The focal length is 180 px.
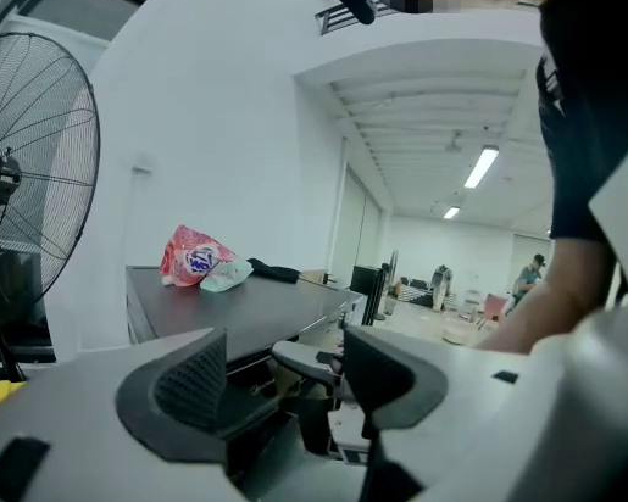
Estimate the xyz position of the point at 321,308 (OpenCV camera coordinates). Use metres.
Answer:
(0.022, 0.157, 0.492)

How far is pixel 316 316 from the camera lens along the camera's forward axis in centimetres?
43.5

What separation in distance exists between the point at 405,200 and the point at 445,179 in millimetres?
1622

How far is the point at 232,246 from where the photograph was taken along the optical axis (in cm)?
109.1

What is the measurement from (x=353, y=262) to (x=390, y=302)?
1.09 metres

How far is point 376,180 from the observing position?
3654 millimetres

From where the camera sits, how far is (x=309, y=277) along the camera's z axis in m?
1.91

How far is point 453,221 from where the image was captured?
4.39 meters

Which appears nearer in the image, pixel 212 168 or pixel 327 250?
pixel 212 168

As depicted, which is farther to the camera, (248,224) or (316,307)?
(248,224)

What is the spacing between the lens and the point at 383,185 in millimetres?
4002

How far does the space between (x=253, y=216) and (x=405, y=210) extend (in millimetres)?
4773

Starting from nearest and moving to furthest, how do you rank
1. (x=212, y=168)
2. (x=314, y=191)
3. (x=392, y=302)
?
(x=212, y=168)
(x=314, y=191)
(x=392, y=302)

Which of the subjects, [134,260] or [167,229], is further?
[167,229]

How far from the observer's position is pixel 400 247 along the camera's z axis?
4.83 meters

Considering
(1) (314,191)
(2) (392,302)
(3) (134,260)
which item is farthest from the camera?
(2) (392,302)

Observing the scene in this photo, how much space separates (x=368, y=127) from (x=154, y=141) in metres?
2.52

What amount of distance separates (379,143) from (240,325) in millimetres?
3063

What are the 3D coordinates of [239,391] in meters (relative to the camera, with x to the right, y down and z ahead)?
(-0.093, 0.193, 0.203)

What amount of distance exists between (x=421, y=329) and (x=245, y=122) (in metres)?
3.67

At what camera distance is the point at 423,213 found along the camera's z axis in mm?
4590

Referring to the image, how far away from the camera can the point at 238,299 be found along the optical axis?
0.43 meters

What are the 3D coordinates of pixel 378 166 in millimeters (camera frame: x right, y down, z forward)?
(1274, -1596, 3273)
